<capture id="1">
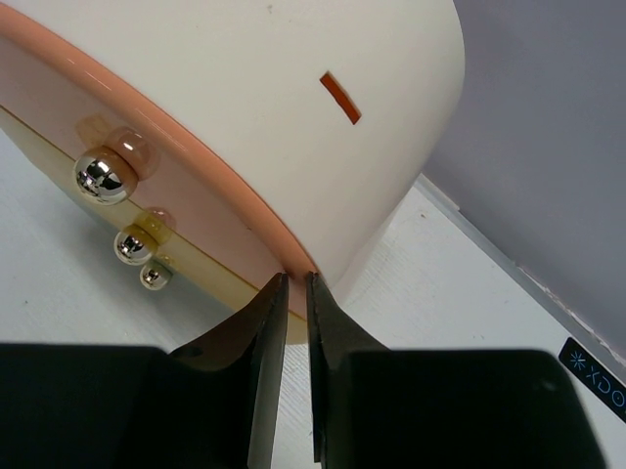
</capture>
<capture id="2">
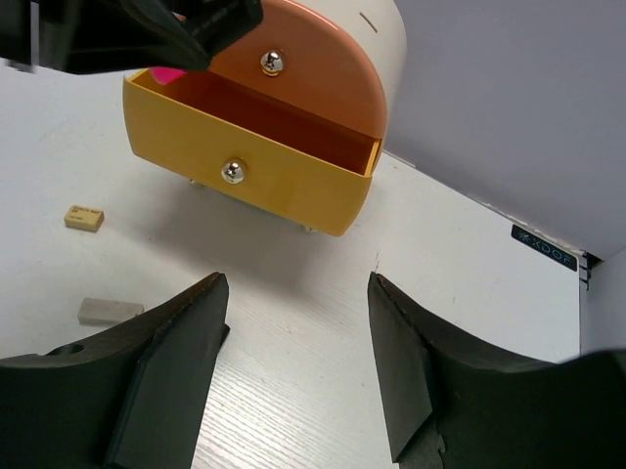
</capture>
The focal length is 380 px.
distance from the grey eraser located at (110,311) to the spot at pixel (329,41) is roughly 30.9cm
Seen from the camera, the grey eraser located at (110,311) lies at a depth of 35.9cm.
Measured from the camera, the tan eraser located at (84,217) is 41.2cm away.
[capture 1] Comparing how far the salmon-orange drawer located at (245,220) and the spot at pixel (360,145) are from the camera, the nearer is the salmon-orange drawer located at (245,220).
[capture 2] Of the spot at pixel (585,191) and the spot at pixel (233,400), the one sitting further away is the spot at pixel (585,191).
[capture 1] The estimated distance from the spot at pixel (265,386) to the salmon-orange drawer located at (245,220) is 5.9cm.
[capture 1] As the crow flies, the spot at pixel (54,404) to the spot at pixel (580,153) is 39.9cm.
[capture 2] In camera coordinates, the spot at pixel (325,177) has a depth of 32.0cm.
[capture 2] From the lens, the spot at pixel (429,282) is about 49.0cm away.
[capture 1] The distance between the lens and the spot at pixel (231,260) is 17.7cm.
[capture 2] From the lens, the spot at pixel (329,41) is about 30.1cm away.
